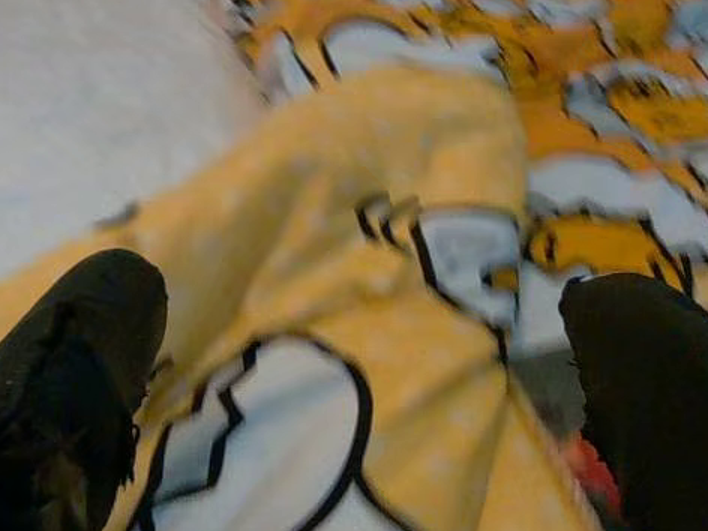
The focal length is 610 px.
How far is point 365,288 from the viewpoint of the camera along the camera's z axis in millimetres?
248

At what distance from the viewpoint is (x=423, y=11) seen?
2.143 ft

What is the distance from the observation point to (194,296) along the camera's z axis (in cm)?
22.8

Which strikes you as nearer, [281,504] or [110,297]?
[110,297]

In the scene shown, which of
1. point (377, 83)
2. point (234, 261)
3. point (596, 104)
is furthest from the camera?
point (596, 104)

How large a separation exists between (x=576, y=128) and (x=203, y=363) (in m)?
0.34

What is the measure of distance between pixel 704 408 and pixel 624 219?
0.29 m

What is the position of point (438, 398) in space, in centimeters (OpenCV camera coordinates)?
(3.0, 4.7, 21.9)

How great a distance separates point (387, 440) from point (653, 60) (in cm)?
53.5

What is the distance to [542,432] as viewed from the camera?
0.23 metres

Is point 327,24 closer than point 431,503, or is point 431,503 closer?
point 431,503

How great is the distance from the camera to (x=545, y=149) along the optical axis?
15.97 inches

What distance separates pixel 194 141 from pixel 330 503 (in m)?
0.29

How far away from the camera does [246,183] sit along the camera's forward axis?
0.26 m

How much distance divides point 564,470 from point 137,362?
18.2 cm

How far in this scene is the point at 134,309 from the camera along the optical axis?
0.09 m

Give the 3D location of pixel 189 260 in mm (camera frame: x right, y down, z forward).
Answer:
(-64, -2, 233)

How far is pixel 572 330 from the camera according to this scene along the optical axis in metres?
0.11

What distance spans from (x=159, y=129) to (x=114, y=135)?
0.101ft

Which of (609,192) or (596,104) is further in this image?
(596,104)

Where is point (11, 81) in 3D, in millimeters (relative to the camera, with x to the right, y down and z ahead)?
(-274, -147, 463)

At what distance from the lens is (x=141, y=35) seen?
1.841ft

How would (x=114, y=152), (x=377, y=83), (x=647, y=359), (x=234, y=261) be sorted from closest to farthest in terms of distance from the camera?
(x=647, y=359) < (x=234, y=261) < (x=377, y=83) < (x=114, y=152)
